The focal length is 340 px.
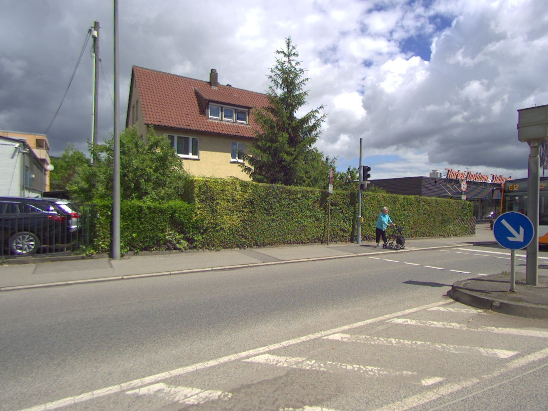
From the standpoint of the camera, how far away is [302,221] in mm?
12598

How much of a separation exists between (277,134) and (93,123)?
26.4ft

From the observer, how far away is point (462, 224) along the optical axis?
18815 mm

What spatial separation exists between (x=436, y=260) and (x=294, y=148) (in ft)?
25.3

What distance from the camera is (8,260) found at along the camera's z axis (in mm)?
8101

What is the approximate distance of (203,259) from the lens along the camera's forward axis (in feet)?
29.5

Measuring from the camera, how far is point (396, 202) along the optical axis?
1568 cm

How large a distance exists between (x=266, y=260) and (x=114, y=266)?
3.78 metres

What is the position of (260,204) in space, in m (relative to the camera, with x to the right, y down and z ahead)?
(-0.47, -0.02, 11.56)

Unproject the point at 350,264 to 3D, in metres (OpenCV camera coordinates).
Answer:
(1.99, 1.47, 8.62)

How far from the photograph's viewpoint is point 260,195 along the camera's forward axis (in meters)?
11.5

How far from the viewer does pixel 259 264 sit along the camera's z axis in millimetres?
8828

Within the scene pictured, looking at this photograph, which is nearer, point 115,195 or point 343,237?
point 115,195

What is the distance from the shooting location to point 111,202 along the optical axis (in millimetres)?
9036

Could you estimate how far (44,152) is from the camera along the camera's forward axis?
151 ft

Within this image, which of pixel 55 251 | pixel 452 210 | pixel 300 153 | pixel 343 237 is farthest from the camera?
pixel 452 210

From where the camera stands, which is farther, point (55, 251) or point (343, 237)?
point (343, 237)

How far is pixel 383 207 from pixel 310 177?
12.6 feet

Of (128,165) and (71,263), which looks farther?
(128,165)

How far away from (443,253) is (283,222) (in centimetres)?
547

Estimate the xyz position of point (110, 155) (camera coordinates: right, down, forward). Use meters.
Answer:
(-4.32, -1.28, 9.15)

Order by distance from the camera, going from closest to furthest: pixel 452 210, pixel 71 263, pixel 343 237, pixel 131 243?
pixel 71 263 → pixel 131 243 → pixel 343 237 → pixel 452 210

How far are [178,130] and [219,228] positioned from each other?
14.2m
